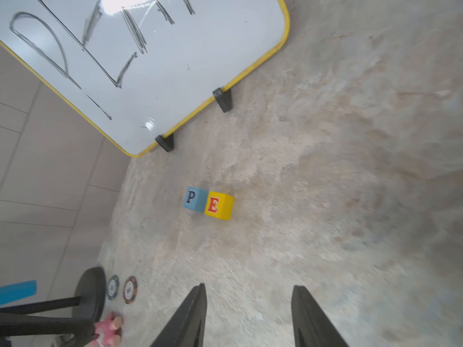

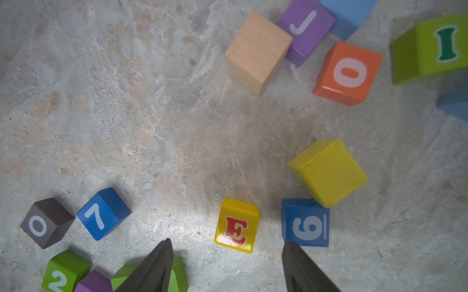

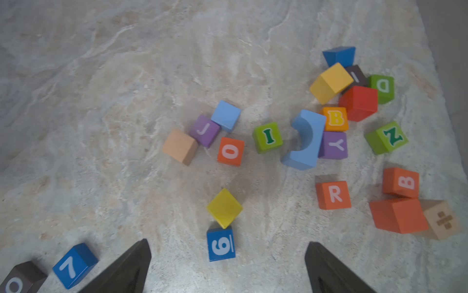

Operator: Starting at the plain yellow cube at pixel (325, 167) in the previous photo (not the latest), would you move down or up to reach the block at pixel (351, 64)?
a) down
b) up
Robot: b
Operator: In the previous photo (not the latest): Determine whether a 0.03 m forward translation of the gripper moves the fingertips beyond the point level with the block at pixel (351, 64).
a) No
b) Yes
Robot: a
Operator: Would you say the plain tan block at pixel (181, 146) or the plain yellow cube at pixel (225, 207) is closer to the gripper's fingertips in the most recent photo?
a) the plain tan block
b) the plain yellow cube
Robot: b
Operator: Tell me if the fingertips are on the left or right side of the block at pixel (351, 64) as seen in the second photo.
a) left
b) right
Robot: a
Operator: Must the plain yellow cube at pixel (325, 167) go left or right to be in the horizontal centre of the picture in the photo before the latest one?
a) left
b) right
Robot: a
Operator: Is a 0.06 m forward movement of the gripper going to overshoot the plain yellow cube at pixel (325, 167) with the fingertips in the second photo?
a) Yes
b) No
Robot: a
